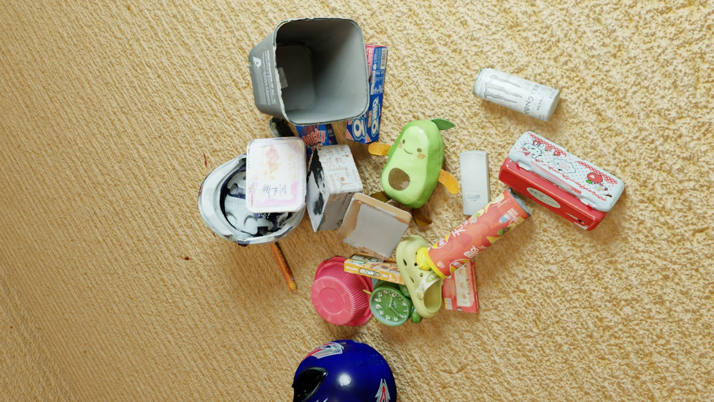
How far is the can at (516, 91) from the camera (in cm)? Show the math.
Edges: (475, 80), (556, 106)
Actual size ≈ 15.6 cm
Size in the image = √((556 - 475)² + (106 - 80)²) = 85 px
Focal length ≈ 510 px
Distance = focal length · actual size / size in the image = 510 · 15.6 / 85 = 93.6 cm
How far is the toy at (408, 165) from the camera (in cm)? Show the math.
Edges: (419, 119), (420, 226)
Actual size ≈ 22.3 cm
Size in the image = √((420 - 419)² + (226 - 119)²) = 107 px
Distance = focal length · actual size / size in the image = 510 · 22.3 / 107 = 106.3 cm
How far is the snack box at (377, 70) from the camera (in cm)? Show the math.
Edges: (373, 44), (361, 143)
Actual size ≈ 21.4 cm
Size in the image = √((373 - 361)² + (143 - 44)²) = 100 px
Distance = focal length · actual size / size in the image = 510 · 21.4 / 100 = 109.1 cm
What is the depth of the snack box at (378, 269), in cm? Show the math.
Edges: (344, 262), (400, 274)
Actual size ≈ 13.4 cm
Size in the image = √((400 - 344)² + (274 - 262)²) = 57 px
Distance = focal length · actual size / size in the image = 510 · 13.4 / 57 = 119.9 cm
